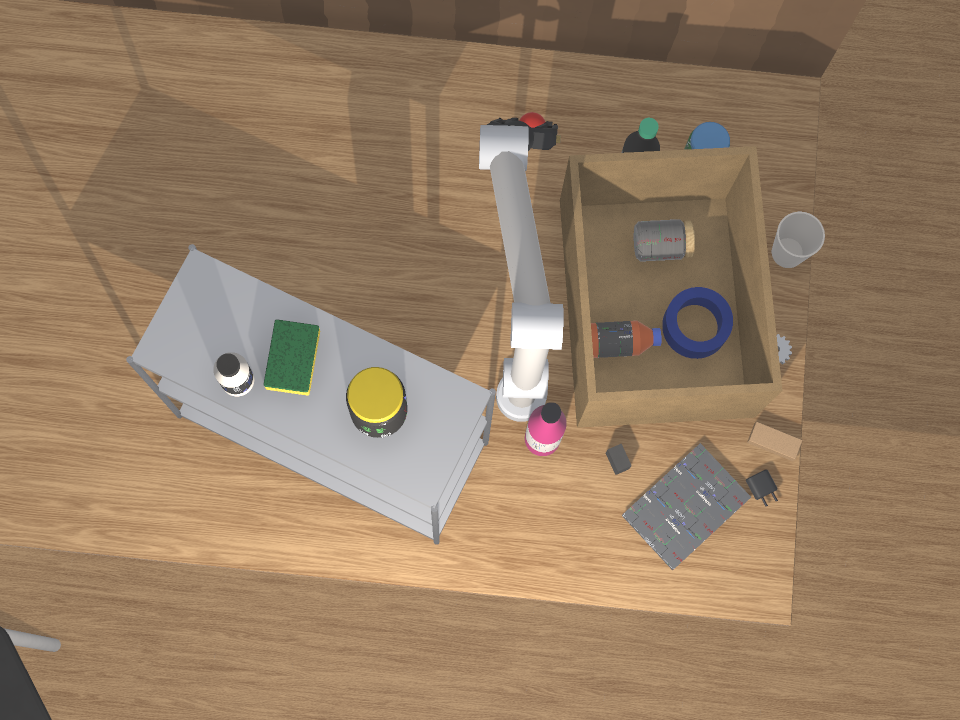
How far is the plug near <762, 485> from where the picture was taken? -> Roughly 2.55 m
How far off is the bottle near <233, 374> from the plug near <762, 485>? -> Roughly 0.95 m
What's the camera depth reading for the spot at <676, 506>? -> Roughly 2.54 m
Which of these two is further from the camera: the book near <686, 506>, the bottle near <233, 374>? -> The book
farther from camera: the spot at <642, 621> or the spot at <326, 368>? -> The spot at <642, 621>
